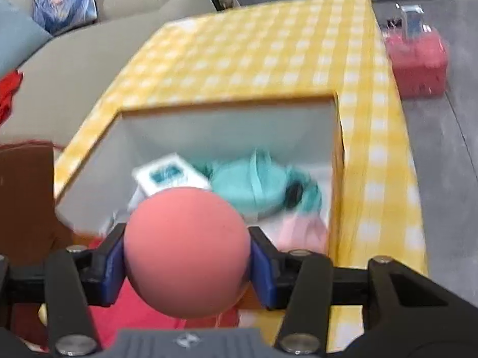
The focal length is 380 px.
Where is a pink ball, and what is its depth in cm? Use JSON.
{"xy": [188, 248], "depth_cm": 12.4}
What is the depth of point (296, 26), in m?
0.816
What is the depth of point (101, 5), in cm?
142.4
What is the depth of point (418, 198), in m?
0.388
